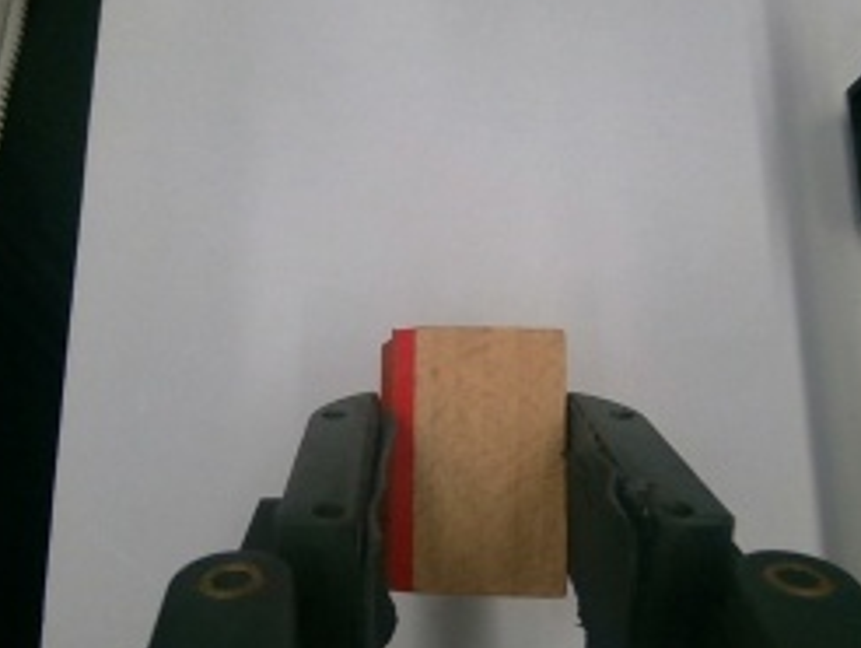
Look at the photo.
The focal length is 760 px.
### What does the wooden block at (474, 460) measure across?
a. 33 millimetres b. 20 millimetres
b

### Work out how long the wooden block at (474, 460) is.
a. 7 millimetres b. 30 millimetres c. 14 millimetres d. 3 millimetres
b

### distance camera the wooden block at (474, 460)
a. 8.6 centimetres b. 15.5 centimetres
a

